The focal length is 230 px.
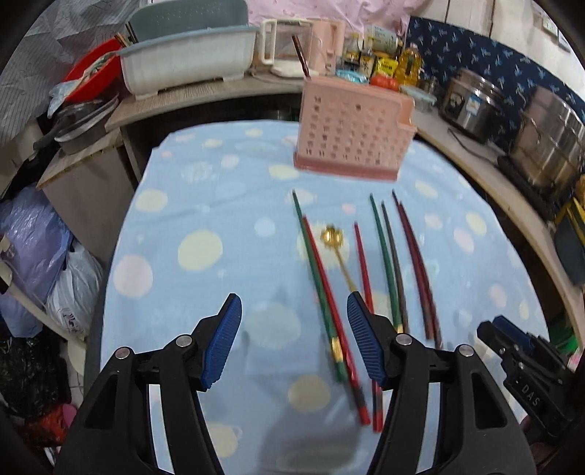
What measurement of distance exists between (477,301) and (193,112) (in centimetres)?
72.0

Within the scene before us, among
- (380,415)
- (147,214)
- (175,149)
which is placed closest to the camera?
(380,415)

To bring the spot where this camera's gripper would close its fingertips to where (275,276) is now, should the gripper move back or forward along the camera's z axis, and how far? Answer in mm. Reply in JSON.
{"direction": "forward", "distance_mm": 93}

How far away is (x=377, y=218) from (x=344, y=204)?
4.9 cm

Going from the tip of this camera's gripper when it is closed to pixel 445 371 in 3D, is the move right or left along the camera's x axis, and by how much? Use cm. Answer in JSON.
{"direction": "right", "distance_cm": 5.5}

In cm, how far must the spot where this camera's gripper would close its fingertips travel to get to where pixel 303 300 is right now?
8.4

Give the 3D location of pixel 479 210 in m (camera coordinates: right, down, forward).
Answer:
(0.393, -0.057, 0.352)

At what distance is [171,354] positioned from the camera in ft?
0.211

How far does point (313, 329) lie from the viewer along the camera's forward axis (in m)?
0.192

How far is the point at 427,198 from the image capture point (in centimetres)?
34.5

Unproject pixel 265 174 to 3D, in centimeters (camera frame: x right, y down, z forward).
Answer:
(-4.2, -9.5, 33.0)

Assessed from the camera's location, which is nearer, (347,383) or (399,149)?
(347,383)

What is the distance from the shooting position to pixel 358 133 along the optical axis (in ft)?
0.968

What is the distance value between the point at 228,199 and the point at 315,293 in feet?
0.551

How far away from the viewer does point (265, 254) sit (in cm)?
24.0

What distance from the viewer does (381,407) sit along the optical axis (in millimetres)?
142

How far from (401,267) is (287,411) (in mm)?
199

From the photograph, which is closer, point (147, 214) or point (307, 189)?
point (147, 214)

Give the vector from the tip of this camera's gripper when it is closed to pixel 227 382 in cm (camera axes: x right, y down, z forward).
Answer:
(-5.4, 8.5, 2.2)

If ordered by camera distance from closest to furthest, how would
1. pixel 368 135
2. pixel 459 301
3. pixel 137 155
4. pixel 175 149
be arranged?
1. pixel 459 301
2. pixel 368 135
3. pixel 175 149
4. pixel 137 155

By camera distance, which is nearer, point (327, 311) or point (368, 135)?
point (327, 311)

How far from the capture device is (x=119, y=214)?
0.588 m

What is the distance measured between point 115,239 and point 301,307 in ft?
2.614

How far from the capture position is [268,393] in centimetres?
15.1

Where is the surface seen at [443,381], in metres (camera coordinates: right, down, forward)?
(0.056, 0.053, 0.056)

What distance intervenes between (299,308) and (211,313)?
0.083m

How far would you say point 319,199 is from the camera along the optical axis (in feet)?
1.001
